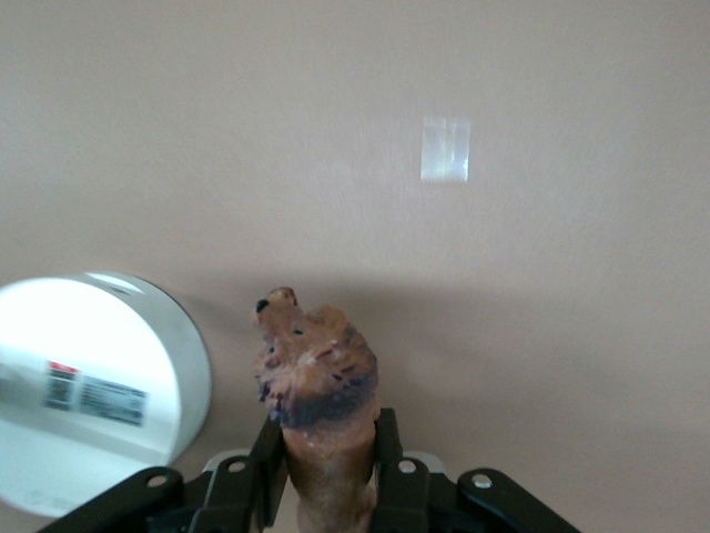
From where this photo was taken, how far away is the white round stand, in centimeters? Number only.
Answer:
21.1
